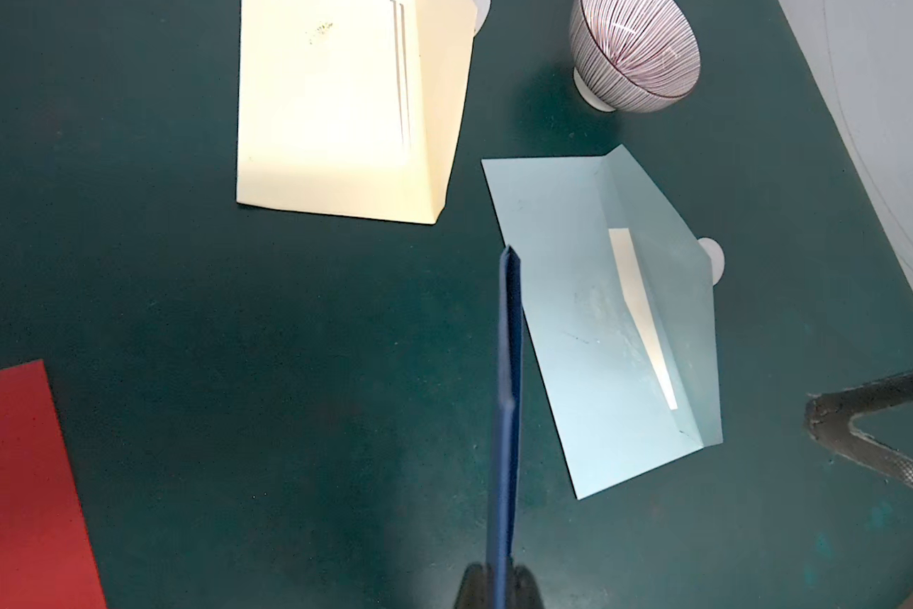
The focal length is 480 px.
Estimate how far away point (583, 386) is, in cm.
35.1
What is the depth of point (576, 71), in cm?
42.8
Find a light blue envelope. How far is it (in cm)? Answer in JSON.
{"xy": [601, 239], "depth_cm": 39.3}
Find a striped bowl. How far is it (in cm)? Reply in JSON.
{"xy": [634, 44], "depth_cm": 45.8}
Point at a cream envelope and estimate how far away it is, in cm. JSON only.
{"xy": [355, 2], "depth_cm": 35.8}
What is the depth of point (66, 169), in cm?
26.7
